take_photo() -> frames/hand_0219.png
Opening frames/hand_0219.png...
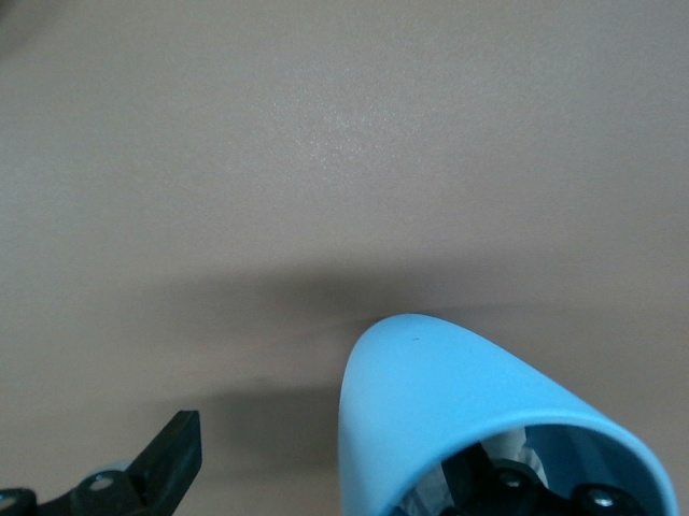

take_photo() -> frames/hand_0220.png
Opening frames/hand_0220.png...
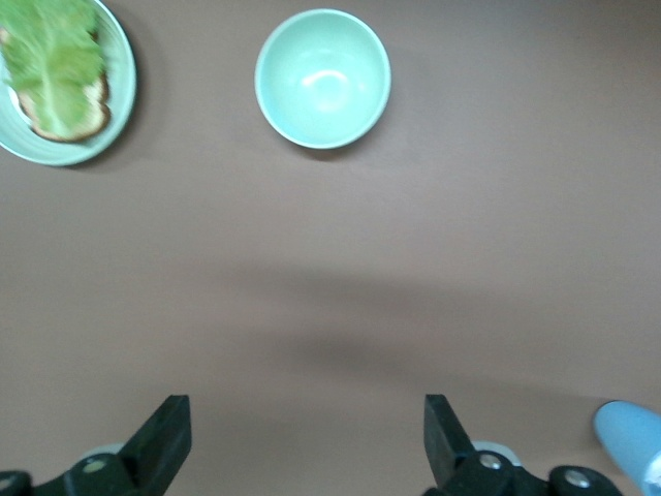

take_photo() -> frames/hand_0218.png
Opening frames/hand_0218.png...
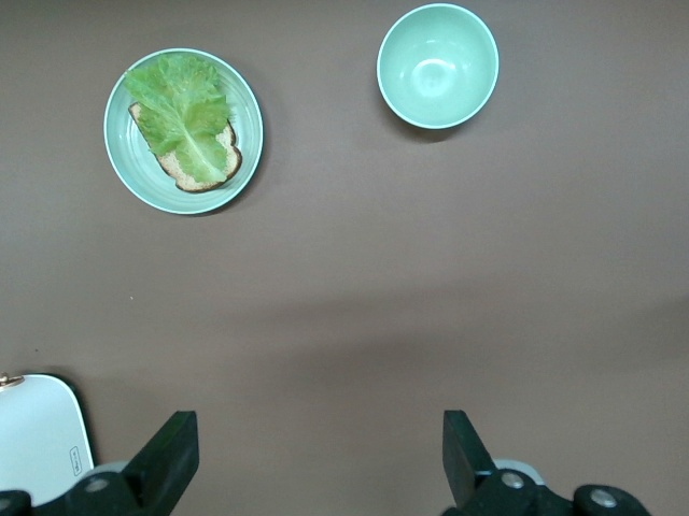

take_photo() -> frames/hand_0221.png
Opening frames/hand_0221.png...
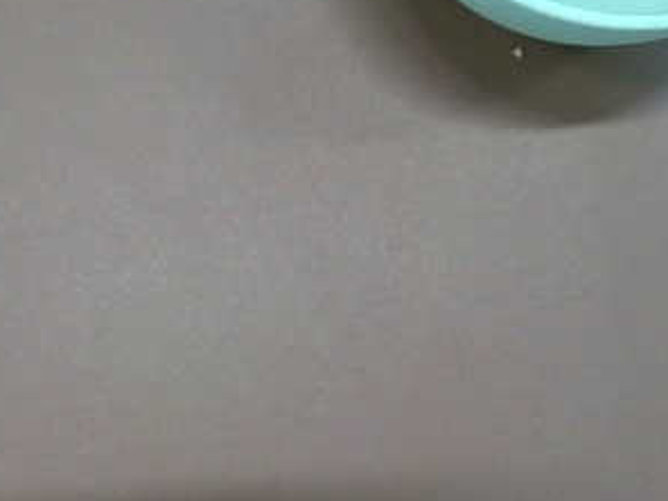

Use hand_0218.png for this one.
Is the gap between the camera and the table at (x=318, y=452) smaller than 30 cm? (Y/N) N
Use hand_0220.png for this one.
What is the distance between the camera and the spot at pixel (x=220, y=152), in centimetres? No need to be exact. 47 cm or so.
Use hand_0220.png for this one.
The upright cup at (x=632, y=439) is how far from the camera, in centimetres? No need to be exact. Around 41 cm.
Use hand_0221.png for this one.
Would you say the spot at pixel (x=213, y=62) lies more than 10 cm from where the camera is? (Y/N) Y
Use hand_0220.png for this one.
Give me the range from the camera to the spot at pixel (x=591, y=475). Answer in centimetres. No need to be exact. About 9 cm.
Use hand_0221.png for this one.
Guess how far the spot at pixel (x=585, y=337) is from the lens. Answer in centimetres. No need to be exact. It's 27 cm away.
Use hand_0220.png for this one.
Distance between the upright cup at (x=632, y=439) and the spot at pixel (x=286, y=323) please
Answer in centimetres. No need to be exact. Close to 39 cm.
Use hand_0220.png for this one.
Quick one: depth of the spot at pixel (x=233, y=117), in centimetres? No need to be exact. Looks like 46 cm.
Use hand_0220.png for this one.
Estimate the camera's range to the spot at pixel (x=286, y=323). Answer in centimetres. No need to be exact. Around 48 cm.
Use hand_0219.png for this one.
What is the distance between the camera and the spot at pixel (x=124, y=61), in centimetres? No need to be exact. Its depth is about 18 cm.
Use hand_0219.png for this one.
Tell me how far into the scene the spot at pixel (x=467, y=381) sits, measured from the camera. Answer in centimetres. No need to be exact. 14 cm or so.
